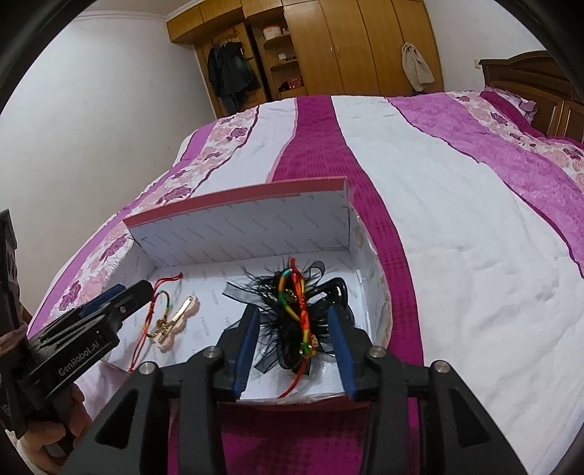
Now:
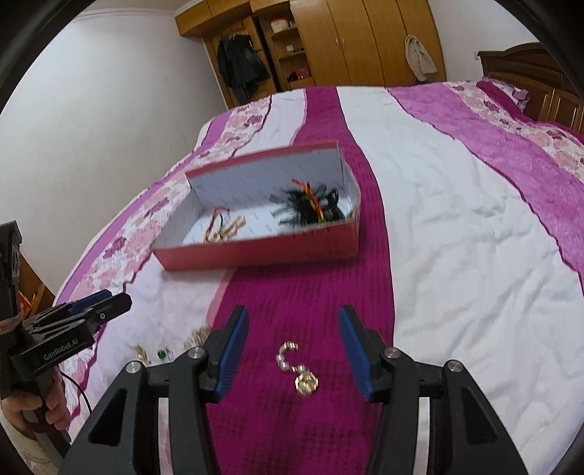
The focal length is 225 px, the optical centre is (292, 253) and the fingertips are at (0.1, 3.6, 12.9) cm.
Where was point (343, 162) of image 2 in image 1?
[351, 211]
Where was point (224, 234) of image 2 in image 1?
[168, 329]
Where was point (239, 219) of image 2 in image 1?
[190, 302]
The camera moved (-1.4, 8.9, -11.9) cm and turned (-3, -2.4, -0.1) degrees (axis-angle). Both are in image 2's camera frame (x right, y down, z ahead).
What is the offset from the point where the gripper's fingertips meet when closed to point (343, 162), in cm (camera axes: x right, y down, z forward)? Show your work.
In image 1: (351, 211)
Lens distortion: too large to triangulate
Depth by eye ≈ 30.5 cm
Right of the camera ≈ 7.5 cm
Down from the camera ≈ -13.4 cm
From the fingertips = (right, down, depth) − fingertips = (7.5, -13.4, 30.5) − (0.1, 3.6, 12.9) = (7.4, -17.0, 17.6) cm
Is that point where the fingertips would close? no
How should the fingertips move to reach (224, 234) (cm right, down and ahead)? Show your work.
In image 1: (168, 329)
Lens distortion: too large to triangulate
Depth by eye ≈ 30.8 cm
Right of the camera ≈ -9.6 cm
Down from the camera ≈ -2.6 cm
From the fingertips = (right, down, depth) − fingertips = (-9.6, -2.6, 30.8) − (0.1, 3.6, 12.9) = (-9.7, -6.2, 17.9) cm
Is that point where the fingertips would close? no
